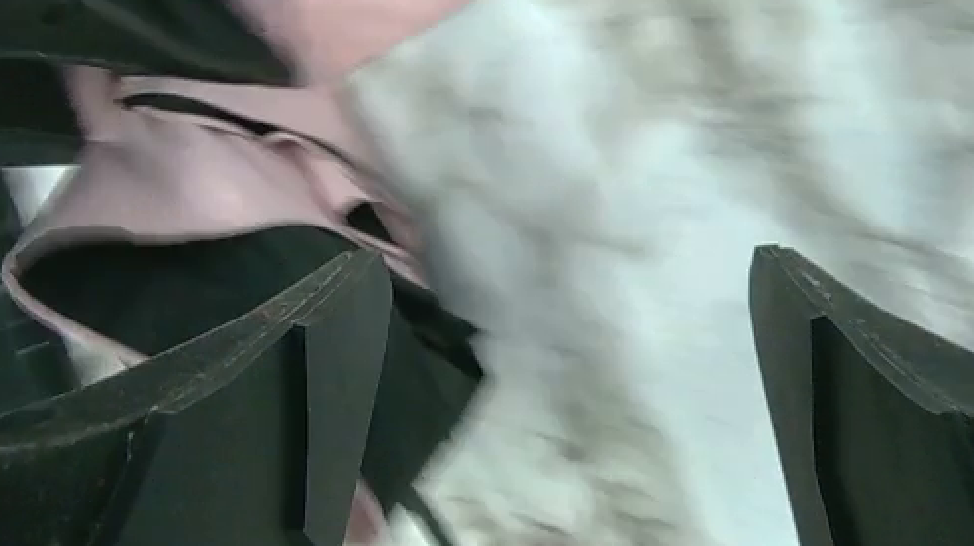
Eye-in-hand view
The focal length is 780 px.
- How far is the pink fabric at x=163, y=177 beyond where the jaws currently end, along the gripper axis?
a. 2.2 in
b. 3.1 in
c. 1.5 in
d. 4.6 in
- c.
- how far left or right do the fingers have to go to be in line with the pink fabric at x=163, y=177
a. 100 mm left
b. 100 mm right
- a.
